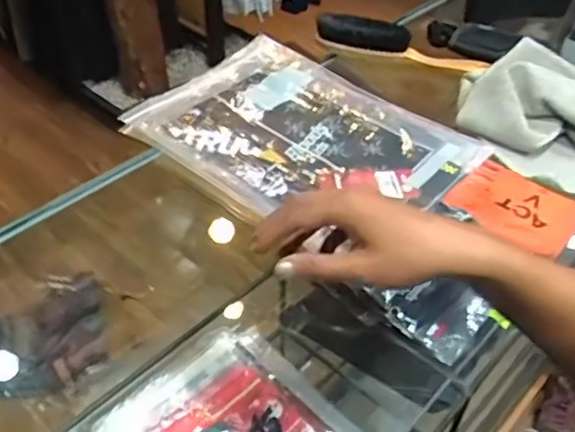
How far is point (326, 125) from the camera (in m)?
0.64
